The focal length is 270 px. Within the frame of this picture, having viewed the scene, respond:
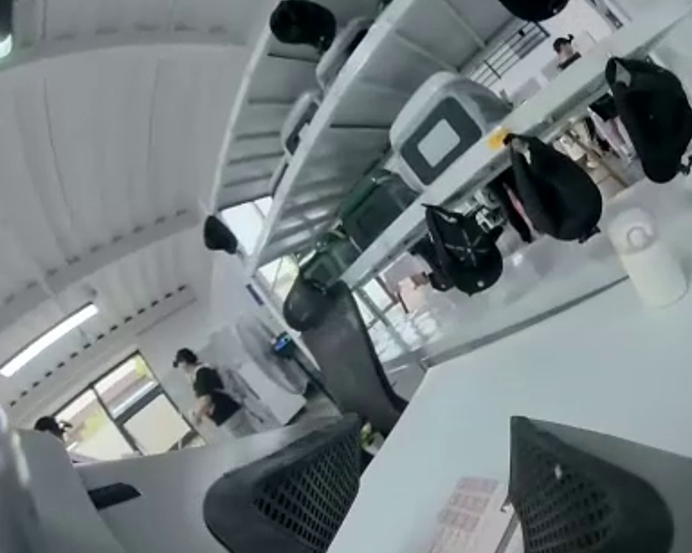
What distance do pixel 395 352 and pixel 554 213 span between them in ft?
2.789

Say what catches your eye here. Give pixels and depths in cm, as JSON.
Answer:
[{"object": "calculator", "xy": [469, 530], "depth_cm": 19.5}]

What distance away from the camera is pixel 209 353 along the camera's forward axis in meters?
4.046

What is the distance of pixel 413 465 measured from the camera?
372mm

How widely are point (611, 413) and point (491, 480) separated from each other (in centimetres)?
15.7

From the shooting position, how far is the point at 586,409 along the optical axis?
0.205 meters

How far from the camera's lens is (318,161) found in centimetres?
102.9

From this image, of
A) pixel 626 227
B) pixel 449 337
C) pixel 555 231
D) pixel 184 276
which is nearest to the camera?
pixel 626 227

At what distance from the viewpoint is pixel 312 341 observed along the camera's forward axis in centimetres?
119.2

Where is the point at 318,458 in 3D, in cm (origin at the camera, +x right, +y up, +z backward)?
(-1.1, -5.5, -7.6)

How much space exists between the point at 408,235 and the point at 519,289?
385mm

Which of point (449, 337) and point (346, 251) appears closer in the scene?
point (449, 337)

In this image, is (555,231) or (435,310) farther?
(435,310)

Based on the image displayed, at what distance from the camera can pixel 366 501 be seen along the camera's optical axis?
36.8 cm

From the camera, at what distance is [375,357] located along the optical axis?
2.780 ft

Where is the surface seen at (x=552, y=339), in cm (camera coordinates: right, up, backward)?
(34.3, -10.8, -36.5)

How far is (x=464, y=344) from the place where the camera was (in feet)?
2.652

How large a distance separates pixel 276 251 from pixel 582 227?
1.425m
